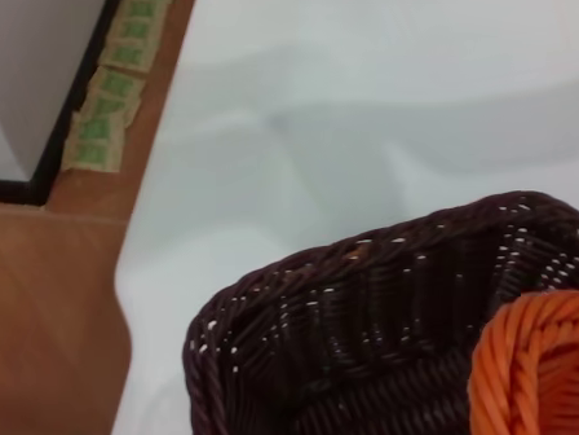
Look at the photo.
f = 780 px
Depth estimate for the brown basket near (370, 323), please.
Somewhere near 400 mm.
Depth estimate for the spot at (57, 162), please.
Somewhere near 1484 mm.
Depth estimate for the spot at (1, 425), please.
Somewhere near 1200 mm.
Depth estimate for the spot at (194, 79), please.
Somewhere near 562 mm.
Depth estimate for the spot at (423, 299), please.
Somewhere near 398 mm.
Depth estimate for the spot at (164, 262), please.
Somewhere near 475 mm.
